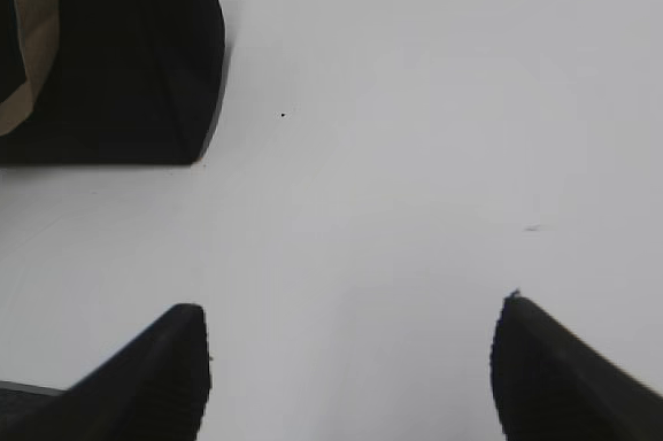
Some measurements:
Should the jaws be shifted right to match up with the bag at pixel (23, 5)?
No.
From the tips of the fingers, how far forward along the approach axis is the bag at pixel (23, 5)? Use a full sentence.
The approach depth from the fingertips to the bag at pixel (23, 5) is about 25.0 cm.
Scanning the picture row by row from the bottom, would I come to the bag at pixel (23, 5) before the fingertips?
No.
